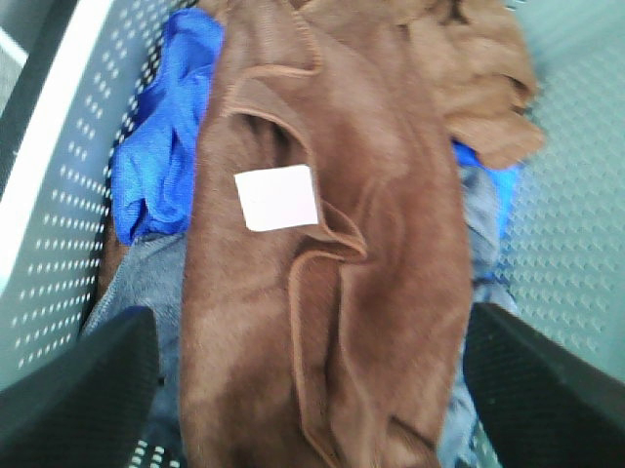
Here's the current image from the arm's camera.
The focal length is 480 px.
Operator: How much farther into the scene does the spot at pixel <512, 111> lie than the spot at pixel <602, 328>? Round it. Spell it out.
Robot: Seven centimetres
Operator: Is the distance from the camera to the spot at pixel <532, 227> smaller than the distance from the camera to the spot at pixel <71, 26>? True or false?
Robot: False
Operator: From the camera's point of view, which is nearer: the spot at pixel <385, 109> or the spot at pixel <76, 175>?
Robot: The spot at pixel <76, 175>
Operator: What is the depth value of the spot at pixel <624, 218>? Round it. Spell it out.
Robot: Twenty-four centimetres
